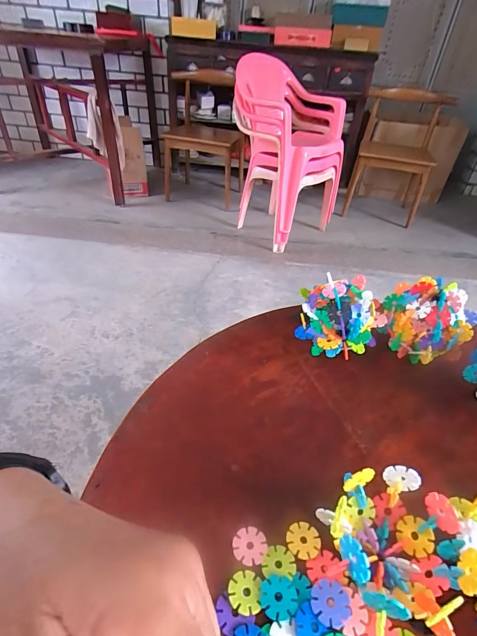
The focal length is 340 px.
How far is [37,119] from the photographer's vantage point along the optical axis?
7.254 ft

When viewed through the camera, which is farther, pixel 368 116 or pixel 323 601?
pixel 368 116

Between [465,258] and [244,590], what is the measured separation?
2.003 meters

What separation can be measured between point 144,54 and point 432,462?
256.0cm

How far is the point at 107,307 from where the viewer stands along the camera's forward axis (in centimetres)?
139.0

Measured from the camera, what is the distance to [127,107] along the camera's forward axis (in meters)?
2.233

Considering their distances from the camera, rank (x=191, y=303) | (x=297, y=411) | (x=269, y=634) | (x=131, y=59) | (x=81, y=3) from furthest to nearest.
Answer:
(x=131, y=59)
(x=81, y=3)
(x=191, y=303)
(x=297, y=411)
(x=269, y=634)

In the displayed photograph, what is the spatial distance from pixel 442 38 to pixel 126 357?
2642 millimetres

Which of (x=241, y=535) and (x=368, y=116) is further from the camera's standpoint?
(x=368, y=116)

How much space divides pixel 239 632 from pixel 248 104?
173.3 cm

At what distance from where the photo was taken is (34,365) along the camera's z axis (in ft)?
3.730

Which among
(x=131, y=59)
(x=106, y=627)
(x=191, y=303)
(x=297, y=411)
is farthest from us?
(x=131, y=59)

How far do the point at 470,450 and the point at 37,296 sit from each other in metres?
1.492

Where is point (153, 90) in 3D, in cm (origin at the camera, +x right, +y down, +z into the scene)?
(-55.7, -149.4, 225.7)

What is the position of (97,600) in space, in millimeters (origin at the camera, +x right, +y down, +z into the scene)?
(-42, 85, 104)

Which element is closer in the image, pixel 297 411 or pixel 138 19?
pixel 297 411

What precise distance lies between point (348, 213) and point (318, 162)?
26.23 inches

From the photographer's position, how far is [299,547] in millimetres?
325

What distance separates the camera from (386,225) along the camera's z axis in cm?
205.9

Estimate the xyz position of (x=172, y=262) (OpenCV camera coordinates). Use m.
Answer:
(-0.323, -0.273, 1.678)

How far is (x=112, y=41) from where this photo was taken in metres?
2.010

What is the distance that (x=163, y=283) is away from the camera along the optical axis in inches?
60.57

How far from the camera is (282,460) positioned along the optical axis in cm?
39.4
